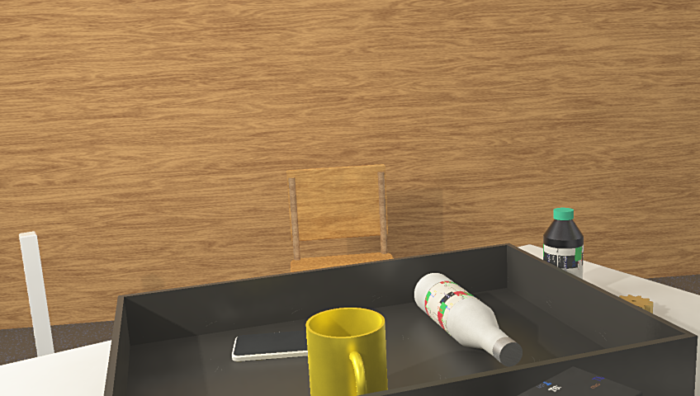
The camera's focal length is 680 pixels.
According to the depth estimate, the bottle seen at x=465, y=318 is 85.8 cm from the camera.
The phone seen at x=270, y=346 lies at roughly 90.1 cm from the camera.
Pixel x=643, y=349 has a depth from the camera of 69.9 cm.
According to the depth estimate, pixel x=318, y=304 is 101.2 cm from the camera.
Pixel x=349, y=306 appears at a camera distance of 102.7 cm.
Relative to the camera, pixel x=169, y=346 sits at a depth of 93.5 cm.
